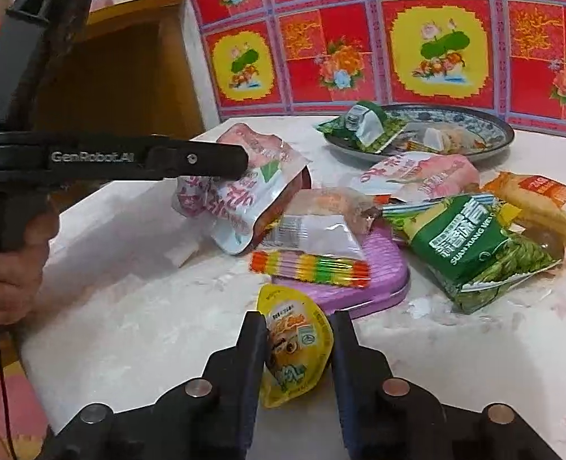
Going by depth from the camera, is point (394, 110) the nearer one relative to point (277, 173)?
No
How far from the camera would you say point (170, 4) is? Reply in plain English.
It's 46.1 cm away.
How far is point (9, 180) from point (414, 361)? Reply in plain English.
approx 16.9 cm
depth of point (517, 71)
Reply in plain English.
Roughly 28.4 cm.
